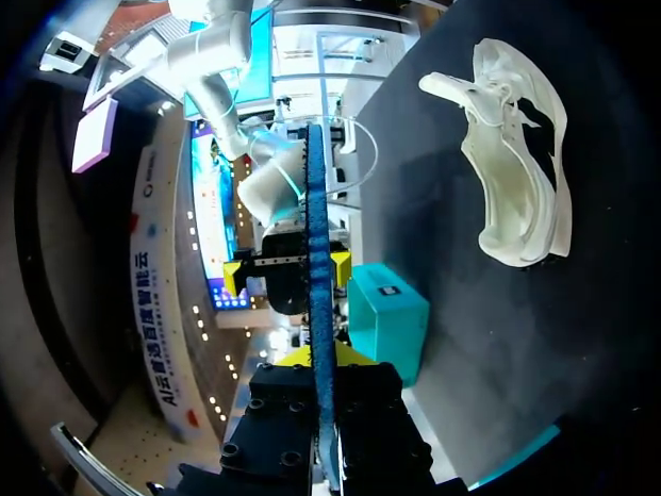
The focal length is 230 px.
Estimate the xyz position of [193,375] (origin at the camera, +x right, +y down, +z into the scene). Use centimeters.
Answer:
(-405.8, 372.1, 495.9)

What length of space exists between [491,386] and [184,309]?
7.13m

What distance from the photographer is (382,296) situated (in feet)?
1.83

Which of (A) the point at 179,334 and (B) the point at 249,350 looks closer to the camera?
(A) the point at 179,334

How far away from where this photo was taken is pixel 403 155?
0.56 metres

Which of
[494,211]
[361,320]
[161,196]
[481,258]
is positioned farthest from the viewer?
[161,196]

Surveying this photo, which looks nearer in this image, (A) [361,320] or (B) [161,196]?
(A) [361,320]

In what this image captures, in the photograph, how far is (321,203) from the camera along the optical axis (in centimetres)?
7.9

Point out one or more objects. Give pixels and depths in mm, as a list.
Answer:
- insole (317, 262): 72 mm

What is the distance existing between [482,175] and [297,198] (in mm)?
313

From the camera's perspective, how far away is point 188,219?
6.05m

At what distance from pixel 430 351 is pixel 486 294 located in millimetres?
263

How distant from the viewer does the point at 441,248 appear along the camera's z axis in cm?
44.3

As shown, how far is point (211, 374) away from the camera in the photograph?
578.5 cm

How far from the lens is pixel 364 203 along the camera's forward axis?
1.01 metres

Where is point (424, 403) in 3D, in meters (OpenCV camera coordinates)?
(0.271, 0.443, 0.491)

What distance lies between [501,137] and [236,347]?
8.60m

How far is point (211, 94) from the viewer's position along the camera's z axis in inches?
13.49
